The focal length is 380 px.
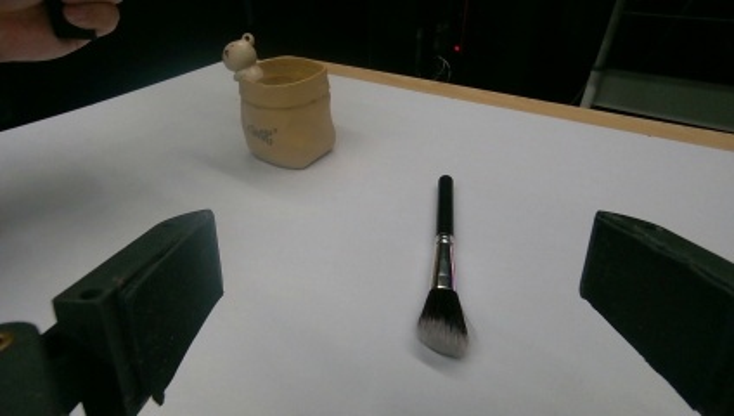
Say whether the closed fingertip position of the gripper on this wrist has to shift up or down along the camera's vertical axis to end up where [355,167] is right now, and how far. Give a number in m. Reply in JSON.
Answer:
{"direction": "up", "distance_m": 0.042}

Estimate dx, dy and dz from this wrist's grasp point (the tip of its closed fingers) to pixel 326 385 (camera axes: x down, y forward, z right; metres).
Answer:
(0.076, 0.062, -0.027)

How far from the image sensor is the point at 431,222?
265mm

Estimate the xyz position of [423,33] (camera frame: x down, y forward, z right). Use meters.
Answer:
(-0.814, 1.755, 0.268)

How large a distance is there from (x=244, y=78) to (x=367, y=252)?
17.6cm

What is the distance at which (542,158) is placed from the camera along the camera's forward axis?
0.33 m

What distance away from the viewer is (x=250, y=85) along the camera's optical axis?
30.0 cm

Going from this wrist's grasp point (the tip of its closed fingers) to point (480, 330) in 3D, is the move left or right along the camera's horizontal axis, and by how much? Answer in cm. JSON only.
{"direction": "right", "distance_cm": 5.0}

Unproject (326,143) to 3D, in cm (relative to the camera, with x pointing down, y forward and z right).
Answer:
(-5.8, 33.6, -3.5)

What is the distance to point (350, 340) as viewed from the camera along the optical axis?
0.633 feet

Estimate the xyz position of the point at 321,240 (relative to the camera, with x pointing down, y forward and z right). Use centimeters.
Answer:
(2.2, 25.6, -3.0)

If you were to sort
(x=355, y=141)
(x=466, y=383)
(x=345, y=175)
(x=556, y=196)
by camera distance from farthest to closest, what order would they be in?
(x=355, y=141) → (x=345, y=175) → (x=556, y=196) → (x=466, y=383)

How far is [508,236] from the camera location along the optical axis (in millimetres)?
249

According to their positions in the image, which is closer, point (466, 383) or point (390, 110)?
point (466, 383)

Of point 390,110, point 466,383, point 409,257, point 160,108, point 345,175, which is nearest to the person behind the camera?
point 466,383

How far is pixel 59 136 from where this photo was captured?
0.41 meters

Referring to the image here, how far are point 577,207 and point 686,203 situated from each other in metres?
0.08

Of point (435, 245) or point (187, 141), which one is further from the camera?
point (187, 141)

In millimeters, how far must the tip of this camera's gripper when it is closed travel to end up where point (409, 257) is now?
130

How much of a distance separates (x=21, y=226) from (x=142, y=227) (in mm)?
98

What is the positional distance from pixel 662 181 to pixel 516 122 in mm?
140

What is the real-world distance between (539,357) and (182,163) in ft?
1.08

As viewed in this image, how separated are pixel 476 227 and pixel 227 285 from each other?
0.17m

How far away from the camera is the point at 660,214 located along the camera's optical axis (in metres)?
0.26

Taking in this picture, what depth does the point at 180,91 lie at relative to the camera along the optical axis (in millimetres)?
520

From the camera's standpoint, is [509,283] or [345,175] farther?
[345,175]

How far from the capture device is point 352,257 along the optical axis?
0.24 meters
